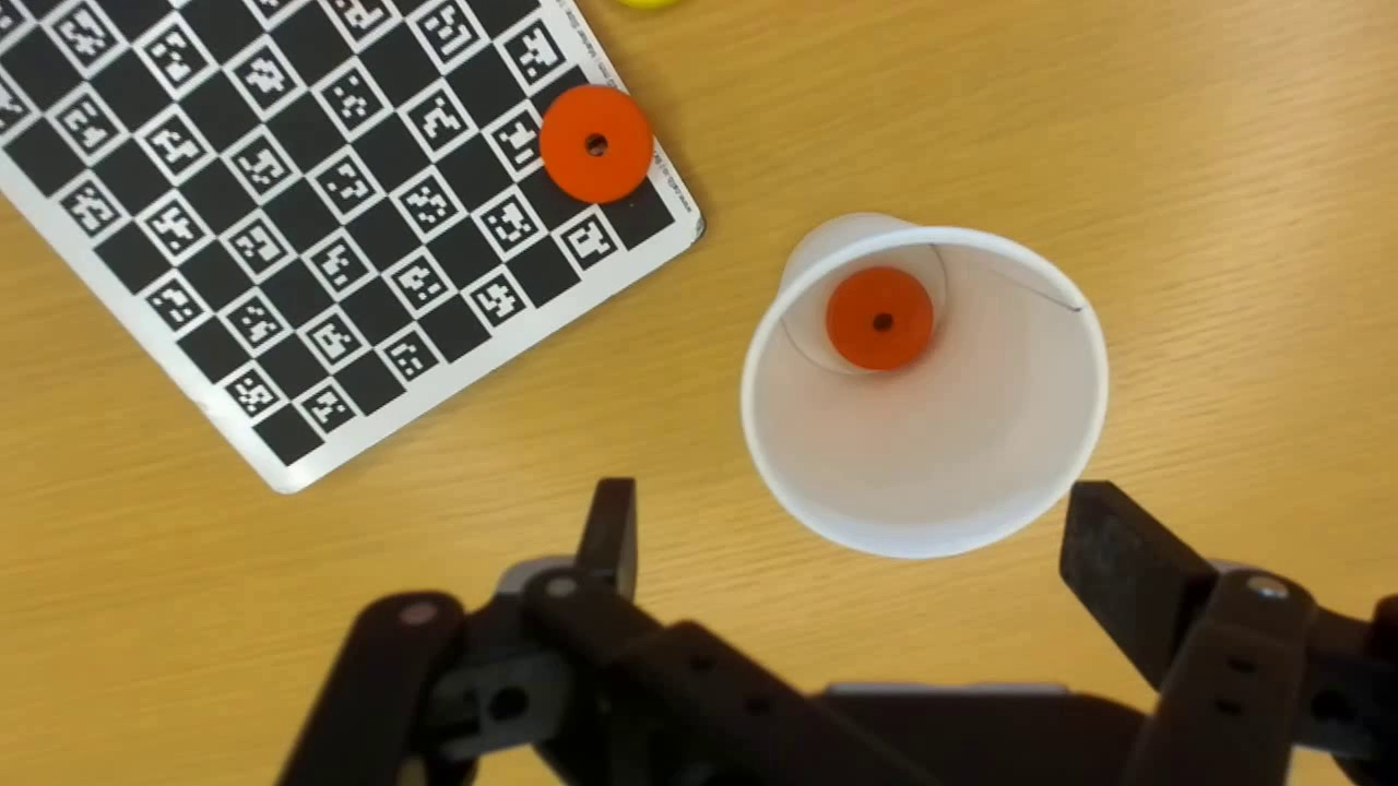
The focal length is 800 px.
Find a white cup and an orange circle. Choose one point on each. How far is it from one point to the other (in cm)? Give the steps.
White cup: pixel (920, 456), depth ~ 24.2 cm
Orange circle: pixel (594, 134), depth ~ 26.2 cm
Gap in the image plane ~ 14.5 cm
Depth gap = 26.2 - 24.2 = 2.0 cm
Total distance = sqrt(gap in the image plane**2 + depth gap**2) = sqrt(14.5**2 + 2.0**2) = 14.6 cm
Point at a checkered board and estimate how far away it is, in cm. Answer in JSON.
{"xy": [274, 173], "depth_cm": 27.3}
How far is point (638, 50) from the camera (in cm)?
26.7
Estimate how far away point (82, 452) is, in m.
0.335
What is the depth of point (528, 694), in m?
0.114
